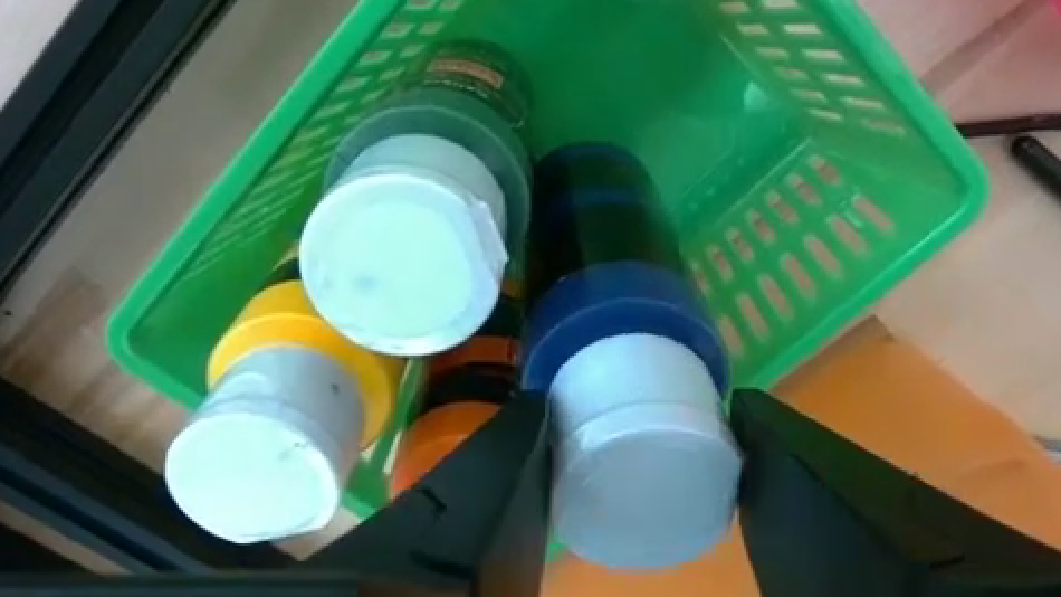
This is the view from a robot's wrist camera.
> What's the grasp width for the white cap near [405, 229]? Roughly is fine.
26 millimeters
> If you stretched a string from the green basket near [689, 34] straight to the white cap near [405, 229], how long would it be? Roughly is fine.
112 millimeters
